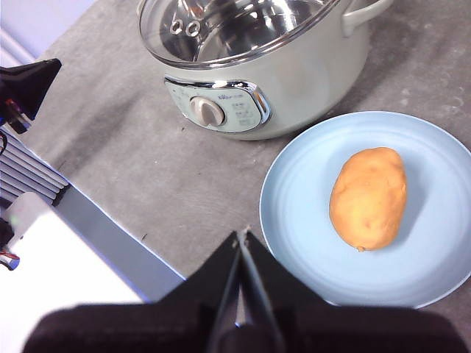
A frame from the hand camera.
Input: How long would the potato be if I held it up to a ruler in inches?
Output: 3.5
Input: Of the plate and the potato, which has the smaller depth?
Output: potato
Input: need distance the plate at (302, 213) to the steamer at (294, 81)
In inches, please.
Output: 5.2
